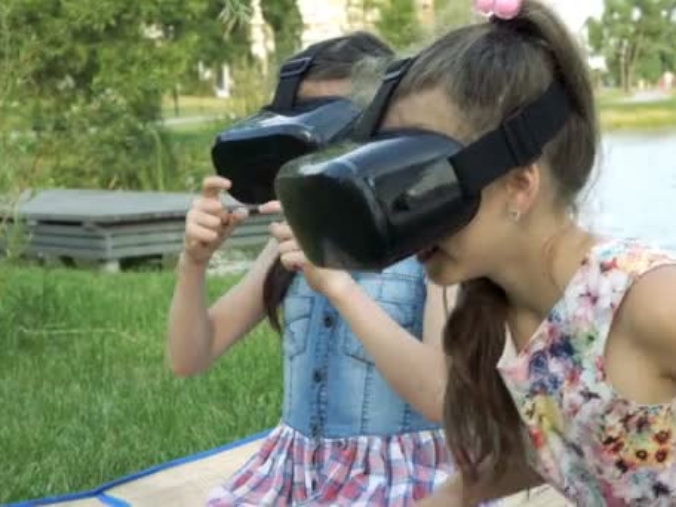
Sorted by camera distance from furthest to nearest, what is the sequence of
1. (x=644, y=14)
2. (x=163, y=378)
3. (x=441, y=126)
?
(x=644, y=14), (x=163, y=378), (x=441, y=126)

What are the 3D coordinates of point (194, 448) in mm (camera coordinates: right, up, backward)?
(-372, -507, -3217)

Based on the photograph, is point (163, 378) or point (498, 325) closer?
point (498, 325)

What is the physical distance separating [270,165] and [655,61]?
3330cm

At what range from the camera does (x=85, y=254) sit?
297 inches

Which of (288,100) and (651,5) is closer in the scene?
(288,100)

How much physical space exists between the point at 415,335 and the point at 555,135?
0.69m

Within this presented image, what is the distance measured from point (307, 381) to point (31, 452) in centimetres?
139

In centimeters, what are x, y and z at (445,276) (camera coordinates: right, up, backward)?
(12, -3, -144)

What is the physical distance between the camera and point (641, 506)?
148 centimetres

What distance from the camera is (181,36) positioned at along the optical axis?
11.2m

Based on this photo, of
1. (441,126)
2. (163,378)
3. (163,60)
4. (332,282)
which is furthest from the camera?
(163,60)

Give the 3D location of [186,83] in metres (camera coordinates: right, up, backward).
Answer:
(-1.49, 1.66, -12.11)

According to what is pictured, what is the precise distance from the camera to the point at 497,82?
54.2 inches

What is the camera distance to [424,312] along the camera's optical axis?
2018 mm

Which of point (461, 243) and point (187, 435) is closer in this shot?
point (461, 243)

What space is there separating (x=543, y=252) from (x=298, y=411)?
30.0 inches

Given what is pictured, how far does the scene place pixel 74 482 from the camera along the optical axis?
2980 millimetres

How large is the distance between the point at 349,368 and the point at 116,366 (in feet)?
7.36

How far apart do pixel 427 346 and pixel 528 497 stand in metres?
0.58

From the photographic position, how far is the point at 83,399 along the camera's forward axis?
12.3 ft

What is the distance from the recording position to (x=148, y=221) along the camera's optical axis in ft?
24.5

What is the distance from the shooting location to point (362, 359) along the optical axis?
2.04 metres
